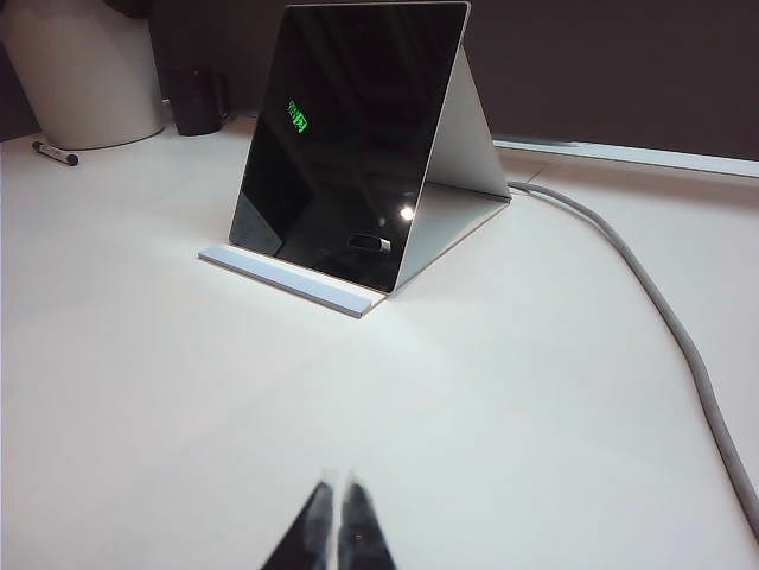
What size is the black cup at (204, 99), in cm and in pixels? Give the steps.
True size ≈ 9.2 cm
Endpoints: (171, 103), (228, 97)
Size in the image = √((228 − 171)² + (103 − 97)²) = 57 px
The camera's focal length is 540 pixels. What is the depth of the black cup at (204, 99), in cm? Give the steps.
Distance = focal length × true size / size in the image = 540 × 9.2 / 57 = 87.2 cm
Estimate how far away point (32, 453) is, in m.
0.31
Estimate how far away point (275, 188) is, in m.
0.51
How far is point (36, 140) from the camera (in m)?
0.94
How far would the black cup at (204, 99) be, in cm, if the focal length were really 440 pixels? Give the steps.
Distance = focal length × true size / size in the image = 440 × 9.2 / 57 = 71.0 cm
